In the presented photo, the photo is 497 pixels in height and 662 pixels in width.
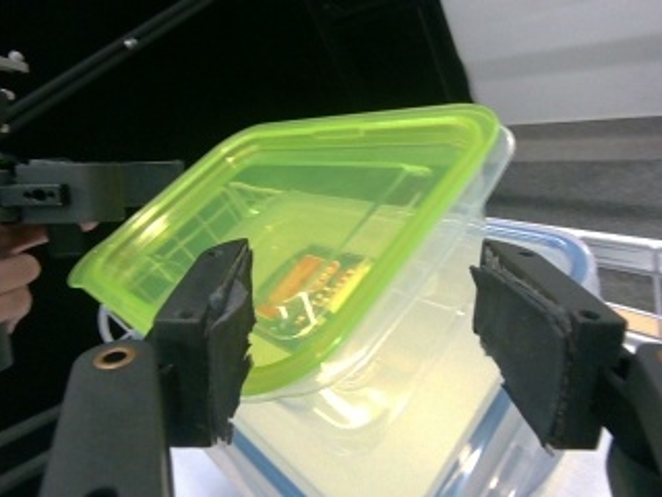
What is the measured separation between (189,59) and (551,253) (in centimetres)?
118.8

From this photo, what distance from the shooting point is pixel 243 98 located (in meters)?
1.273

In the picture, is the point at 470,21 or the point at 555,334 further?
the point at 470,21

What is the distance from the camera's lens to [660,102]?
146.9 centimetres

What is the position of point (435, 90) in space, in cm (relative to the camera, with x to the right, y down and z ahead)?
(30.2, -45.8, 130.0)

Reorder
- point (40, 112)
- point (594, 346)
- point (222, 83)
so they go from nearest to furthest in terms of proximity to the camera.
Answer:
point (594, 346) → point (40, 112) → point (222, 83)

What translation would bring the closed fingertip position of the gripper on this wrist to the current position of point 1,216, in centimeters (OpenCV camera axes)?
(-14.4, -2.0, 7.1)

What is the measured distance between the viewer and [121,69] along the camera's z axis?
3.403 feet

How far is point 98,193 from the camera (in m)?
0.178

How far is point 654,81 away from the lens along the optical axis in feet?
4.718

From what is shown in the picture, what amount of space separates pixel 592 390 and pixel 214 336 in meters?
0.064

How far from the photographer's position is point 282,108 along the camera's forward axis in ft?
4.468

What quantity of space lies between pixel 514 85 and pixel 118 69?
139.6 centimetres

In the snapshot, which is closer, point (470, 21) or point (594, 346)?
point (594, 346)

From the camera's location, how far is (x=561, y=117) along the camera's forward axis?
1699mm

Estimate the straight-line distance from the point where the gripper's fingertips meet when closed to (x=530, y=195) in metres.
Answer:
1.625

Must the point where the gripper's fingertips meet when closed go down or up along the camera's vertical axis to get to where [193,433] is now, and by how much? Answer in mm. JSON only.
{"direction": "down", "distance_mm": 26}

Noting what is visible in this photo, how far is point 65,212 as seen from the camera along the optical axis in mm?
180

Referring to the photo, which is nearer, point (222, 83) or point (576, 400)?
point (576, 400)

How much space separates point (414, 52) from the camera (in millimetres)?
1247

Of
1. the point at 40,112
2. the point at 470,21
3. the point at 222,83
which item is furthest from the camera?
the point at 470,21

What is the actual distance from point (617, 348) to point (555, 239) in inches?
3.60

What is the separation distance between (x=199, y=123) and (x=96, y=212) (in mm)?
1106

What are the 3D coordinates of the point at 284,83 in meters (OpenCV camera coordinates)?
(-0.140, -0.493, 1.343)

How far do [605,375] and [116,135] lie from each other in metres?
1.176

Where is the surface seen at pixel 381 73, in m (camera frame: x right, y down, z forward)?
(0.153, -0.530, 1.361)

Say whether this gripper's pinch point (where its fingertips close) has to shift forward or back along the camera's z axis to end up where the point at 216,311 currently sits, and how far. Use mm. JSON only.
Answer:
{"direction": "back", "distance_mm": 31}
